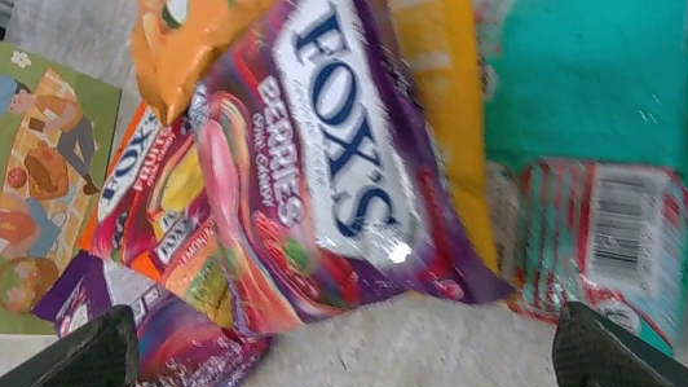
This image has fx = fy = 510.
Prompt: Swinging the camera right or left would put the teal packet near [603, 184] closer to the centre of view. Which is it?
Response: Right.

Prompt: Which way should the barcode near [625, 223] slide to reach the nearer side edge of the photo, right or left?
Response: Right.

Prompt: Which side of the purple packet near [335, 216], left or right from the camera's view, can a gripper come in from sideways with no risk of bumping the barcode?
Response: Left.

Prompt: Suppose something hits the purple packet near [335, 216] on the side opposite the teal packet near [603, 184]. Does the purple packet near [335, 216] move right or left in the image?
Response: Right.

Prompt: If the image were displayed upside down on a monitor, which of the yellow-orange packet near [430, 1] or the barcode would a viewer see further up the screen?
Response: The barcode.

